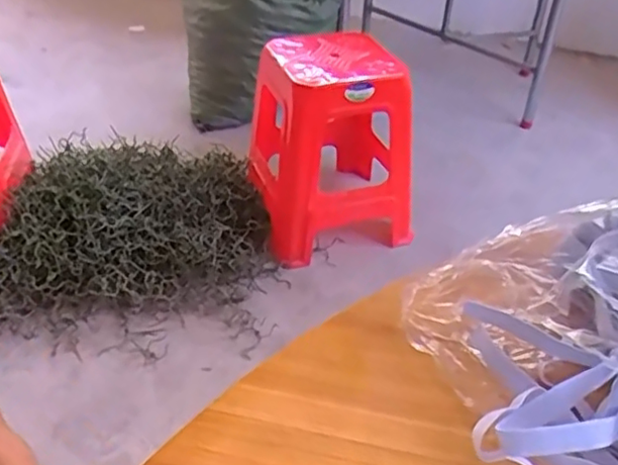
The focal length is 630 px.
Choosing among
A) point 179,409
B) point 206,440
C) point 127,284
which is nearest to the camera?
point 206,440

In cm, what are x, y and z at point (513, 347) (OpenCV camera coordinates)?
(12.1, 6.8, 37.6)

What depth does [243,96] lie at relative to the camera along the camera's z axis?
6.885 feet

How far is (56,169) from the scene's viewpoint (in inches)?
61.06

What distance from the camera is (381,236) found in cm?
166.1

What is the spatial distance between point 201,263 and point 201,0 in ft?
3.48

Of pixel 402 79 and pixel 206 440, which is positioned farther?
pixel 402 79

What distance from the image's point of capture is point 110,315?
1.40m

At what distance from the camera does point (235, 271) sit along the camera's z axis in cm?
150.2

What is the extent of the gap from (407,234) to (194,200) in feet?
1.81

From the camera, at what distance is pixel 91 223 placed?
1465 mm

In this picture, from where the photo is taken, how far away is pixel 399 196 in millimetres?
1623

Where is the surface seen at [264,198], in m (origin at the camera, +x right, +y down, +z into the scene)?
(-0.115, -0.087, 1.624)

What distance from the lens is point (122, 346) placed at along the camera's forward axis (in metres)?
1.33

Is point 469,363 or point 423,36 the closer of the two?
point 469,363

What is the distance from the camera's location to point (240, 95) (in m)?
2.10

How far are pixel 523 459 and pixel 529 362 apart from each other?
0.286ft

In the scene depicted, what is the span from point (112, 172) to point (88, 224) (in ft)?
0.56

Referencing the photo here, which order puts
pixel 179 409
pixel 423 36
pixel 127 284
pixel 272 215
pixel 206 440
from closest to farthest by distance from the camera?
pixel 206 440, pixel 179 409, pixel 127 284, pixel 272 215, pixel 423 36

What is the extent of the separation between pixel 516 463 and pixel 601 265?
0.12 meters

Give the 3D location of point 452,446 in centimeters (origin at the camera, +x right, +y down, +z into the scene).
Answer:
(7.3, 10.8, 32.0)

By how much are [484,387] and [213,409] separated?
0.14 m
